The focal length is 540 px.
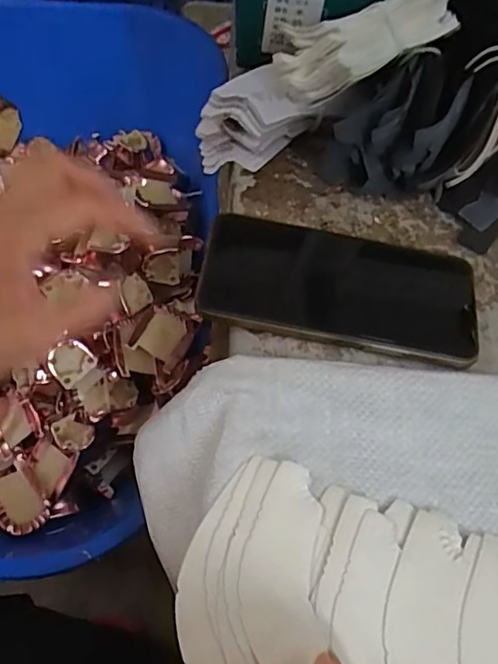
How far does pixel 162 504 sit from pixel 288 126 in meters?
0.268

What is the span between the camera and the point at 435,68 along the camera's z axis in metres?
0.370

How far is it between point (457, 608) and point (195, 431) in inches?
5.82

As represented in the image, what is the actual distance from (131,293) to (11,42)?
1.609 ft

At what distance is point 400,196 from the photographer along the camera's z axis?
0.387 meters

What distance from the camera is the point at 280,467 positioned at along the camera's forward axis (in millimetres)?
263

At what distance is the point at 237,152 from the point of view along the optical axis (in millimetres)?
391

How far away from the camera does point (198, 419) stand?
0.934ft

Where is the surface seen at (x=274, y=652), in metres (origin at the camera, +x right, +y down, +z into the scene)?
(0.011, 0.135, 0.221)

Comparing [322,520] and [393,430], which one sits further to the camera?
[393,430]

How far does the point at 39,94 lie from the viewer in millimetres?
792

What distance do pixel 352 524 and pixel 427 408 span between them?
0.079m

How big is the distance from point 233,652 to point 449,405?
6.57 inches

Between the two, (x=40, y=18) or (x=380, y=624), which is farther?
(x=40, y=18)

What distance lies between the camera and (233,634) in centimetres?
22.6

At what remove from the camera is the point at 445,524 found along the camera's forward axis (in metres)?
0.261

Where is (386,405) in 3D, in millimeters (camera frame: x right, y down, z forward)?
(73, 39, 290)

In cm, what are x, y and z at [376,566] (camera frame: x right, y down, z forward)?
(5.8, 10.8, 24.5)

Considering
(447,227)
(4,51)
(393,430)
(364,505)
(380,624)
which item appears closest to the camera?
(380,624)

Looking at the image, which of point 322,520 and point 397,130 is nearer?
point 322,520

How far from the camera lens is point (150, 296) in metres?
0.416

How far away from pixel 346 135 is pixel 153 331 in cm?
18.1

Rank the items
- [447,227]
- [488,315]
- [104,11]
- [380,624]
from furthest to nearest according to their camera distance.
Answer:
[104,11] → [447,227] → [488,315] → [380,624]
